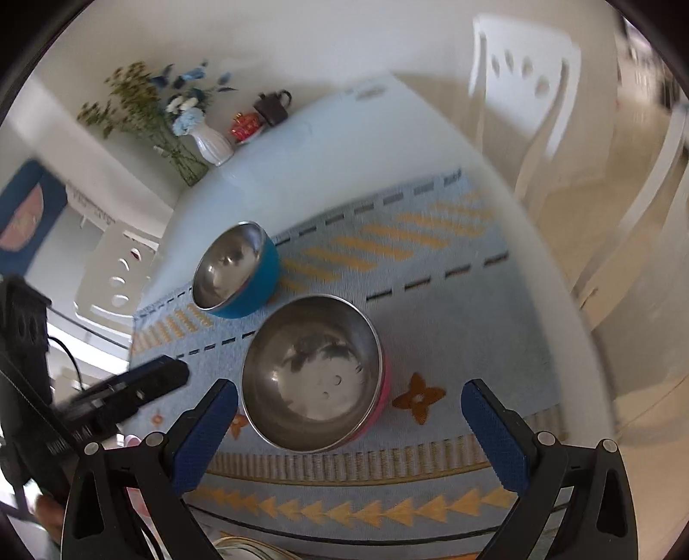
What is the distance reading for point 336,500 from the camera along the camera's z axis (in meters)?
0.191

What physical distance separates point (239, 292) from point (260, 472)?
0.191m

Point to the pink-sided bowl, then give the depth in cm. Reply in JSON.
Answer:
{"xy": [315, 371], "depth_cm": 23.2}

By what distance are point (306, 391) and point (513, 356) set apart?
0.181 m

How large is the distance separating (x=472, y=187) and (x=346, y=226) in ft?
0.543

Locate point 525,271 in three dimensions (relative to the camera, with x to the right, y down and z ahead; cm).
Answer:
(16.6, -3.3, 20.8)

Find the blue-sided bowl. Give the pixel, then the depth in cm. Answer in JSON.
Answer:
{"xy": [235, 269], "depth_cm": 31.6}

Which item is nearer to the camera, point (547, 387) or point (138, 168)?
point (547, 387)

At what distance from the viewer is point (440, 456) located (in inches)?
6.97

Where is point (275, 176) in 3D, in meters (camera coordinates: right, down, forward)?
(-0.143, -0.257, 0.468)

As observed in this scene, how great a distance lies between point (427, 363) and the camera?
0.215 m

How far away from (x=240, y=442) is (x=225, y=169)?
2.328ft

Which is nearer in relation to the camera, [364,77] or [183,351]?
[183,351]

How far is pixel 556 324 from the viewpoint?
0.177 metres

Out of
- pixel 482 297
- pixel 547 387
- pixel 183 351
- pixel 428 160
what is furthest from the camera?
pixel 183 351

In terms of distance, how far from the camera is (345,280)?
0.940 ft

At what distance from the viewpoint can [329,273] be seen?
0.300 meters

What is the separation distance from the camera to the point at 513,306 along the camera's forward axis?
0.201 metres

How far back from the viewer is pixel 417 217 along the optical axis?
0.931 ft
